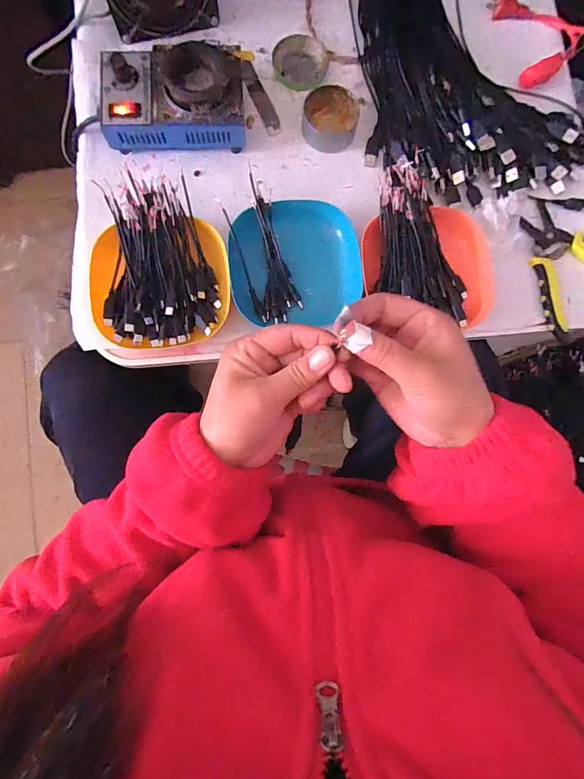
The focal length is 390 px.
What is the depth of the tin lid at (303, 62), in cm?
47.1
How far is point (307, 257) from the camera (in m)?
0.410
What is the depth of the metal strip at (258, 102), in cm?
46.7
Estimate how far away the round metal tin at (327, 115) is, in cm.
44.6
